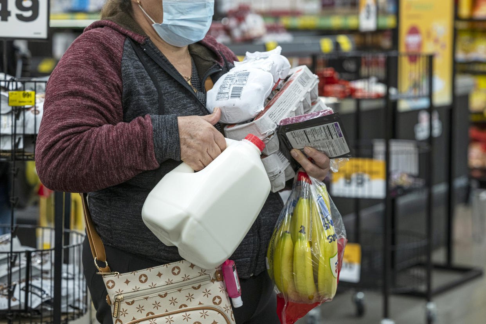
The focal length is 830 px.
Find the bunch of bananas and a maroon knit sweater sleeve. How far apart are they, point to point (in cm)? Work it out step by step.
Bunch of bananas: pixel (305, 251), depth ≈ 160.5 cm
Maroon knit sweater sleeve: pixel (90, 120), depth ≈ 143.7 cm
Gap across the image ≈ 45.4 cm
Depth gap = 160.5 - 143.7 = 16.8 cm
Total distance = sqrt(gap across the image^2 + depth gap^2) = sqrt(45.4^2 + 16.8^2) = 48.4 cm
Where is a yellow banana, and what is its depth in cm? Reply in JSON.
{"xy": [328, 260], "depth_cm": 160.4}
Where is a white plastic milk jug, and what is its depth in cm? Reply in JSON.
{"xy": [210, 204], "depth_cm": 141.6}
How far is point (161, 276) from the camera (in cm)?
151.5
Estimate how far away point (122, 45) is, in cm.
153.1
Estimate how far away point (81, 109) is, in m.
1.434
